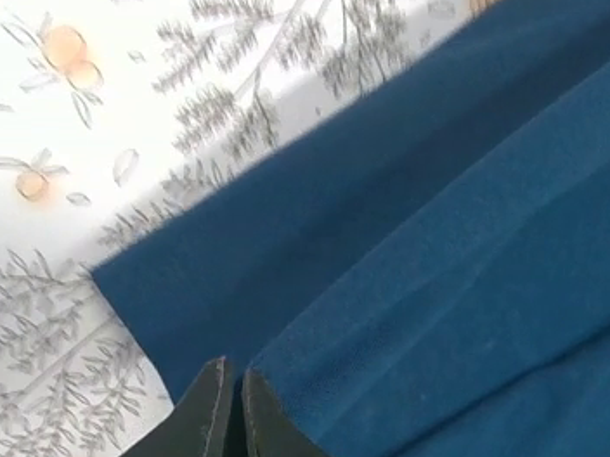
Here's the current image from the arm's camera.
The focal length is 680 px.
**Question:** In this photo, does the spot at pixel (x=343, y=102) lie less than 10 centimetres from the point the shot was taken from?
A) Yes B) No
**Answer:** B)

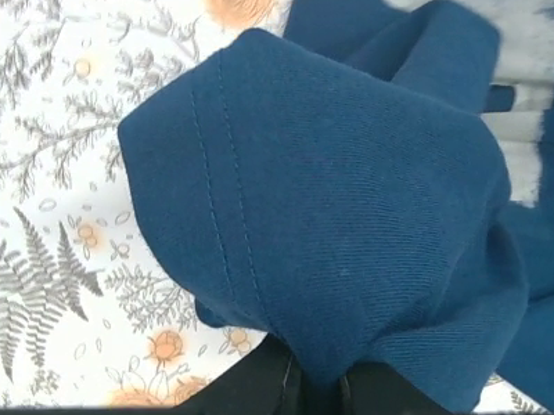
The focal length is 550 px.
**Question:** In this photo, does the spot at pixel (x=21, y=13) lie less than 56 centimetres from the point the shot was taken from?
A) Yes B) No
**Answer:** A)

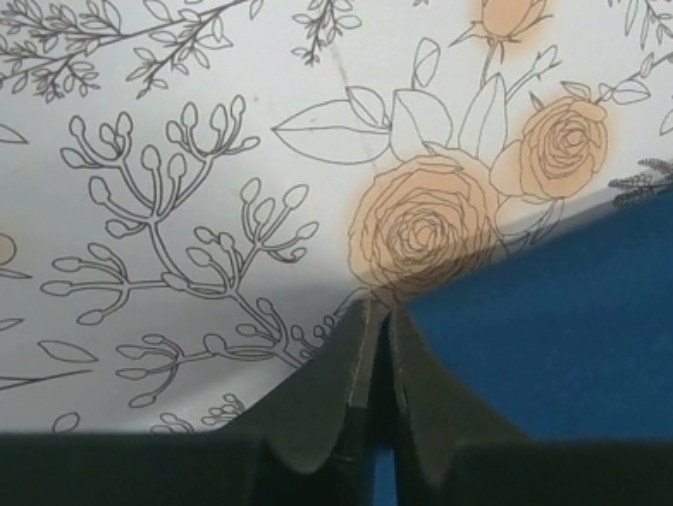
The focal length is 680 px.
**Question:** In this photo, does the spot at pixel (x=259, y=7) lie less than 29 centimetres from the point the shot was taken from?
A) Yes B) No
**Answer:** A)

